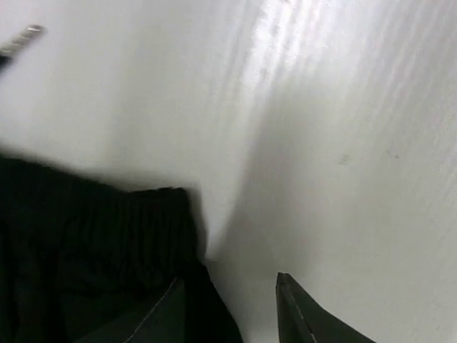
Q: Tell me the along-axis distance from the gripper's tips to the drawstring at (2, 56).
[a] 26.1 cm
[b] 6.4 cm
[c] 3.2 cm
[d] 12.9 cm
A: b
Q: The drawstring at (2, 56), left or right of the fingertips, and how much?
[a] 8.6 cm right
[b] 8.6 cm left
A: b
